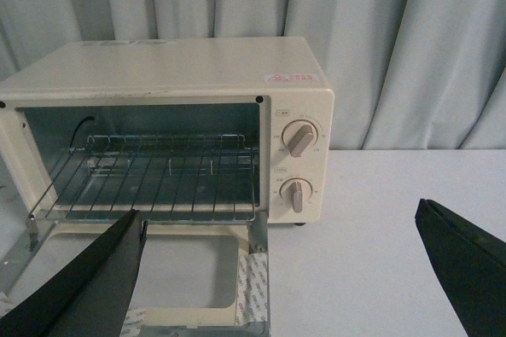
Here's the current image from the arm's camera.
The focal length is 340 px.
Question: Exercise: find the lateral displacement from the fingertips to the oven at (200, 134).
Answer: 0.069m to the left or so.

Question: What advance is still needed to bring the fingertips level with the oven?
Answer: 0.393m ahead.

